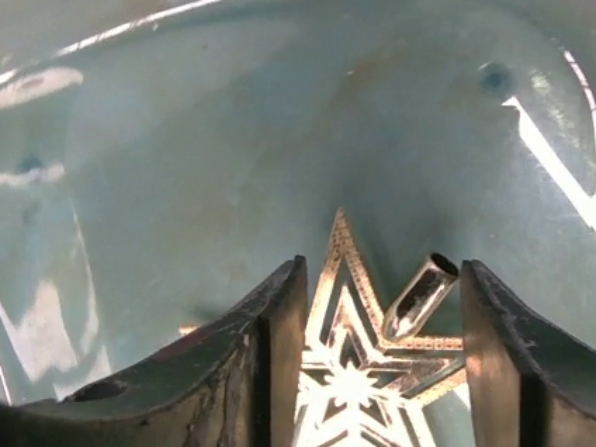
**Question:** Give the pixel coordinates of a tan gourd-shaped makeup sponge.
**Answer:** Not visible.

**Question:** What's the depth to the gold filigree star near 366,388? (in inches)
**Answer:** 6.9

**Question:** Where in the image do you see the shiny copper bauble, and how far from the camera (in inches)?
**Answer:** Not in view.

